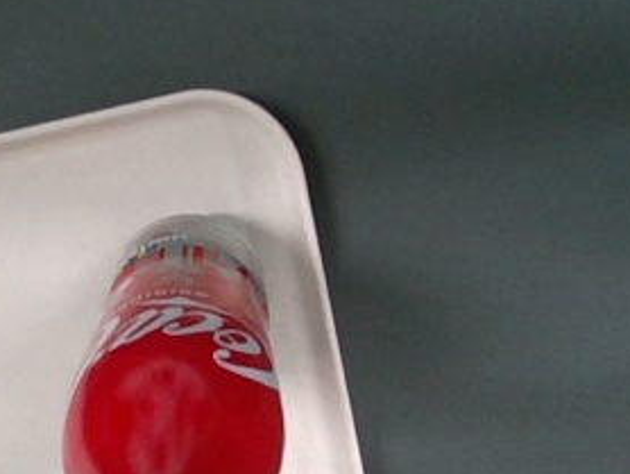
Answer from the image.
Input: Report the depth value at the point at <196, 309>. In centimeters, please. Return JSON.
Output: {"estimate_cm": 20.4}
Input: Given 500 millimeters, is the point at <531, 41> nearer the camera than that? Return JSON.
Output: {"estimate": true}
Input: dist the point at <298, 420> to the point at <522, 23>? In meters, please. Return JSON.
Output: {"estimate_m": 0.157}
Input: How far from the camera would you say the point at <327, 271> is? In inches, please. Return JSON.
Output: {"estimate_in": 12.3}
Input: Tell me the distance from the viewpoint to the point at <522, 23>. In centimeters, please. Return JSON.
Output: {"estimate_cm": 30.8}
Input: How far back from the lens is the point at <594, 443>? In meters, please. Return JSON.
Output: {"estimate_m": 0.323}
